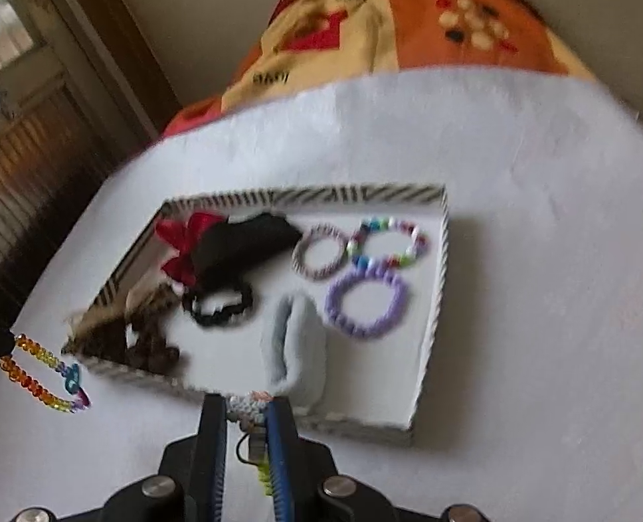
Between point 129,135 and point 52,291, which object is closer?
point 52,291

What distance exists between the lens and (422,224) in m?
0.378

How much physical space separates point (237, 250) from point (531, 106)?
0.373m

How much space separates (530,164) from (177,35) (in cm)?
76.6

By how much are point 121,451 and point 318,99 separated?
450 millimetres

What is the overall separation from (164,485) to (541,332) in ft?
0.937

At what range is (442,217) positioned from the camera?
0.368 meters

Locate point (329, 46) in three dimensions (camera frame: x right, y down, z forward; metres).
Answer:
(0.024, -0.306, 0.526)

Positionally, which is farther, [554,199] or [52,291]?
[52,291]

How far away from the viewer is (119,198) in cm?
57.1

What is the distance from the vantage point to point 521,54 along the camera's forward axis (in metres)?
0.452

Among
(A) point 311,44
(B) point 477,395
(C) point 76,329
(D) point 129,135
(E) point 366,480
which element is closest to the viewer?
(E) point 366,480

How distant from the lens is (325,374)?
293 mm

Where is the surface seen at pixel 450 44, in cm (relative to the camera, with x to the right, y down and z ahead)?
(18.2, -28.5, 46.8)

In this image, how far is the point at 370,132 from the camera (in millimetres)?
450

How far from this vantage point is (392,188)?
14.79 inches

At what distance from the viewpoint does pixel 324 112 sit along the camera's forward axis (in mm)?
479
